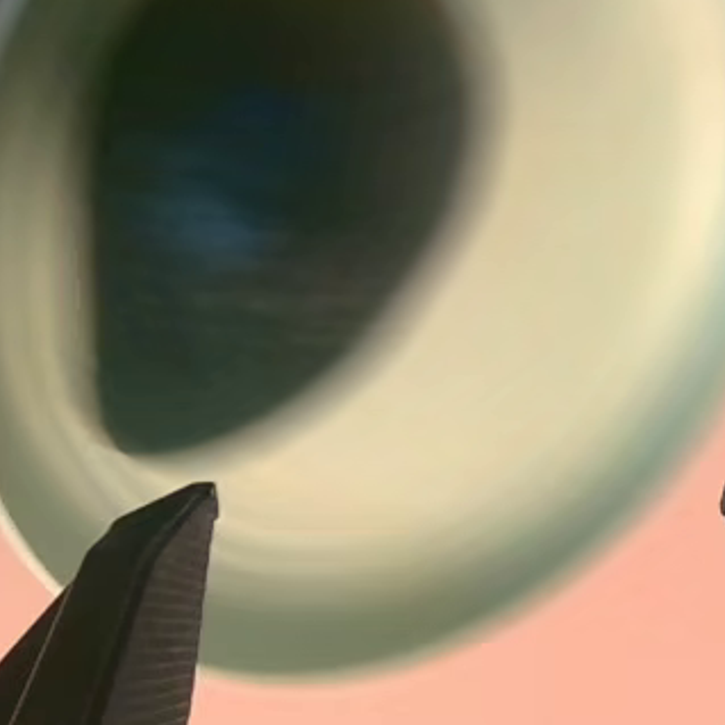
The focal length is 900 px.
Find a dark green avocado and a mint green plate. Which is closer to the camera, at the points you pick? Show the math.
Dark green avocado: at (271, 167), depth ≈ 16.8 cm
Mint green plate: at (657, 257), depth ≈ 22.9 cm
Depths: 16.8 < 22.9
Closer to the camera: dark green avocado
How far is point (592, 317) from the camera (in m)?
0.230
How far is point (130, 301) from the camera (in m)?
0.171
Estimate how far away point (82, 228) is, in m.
0.160
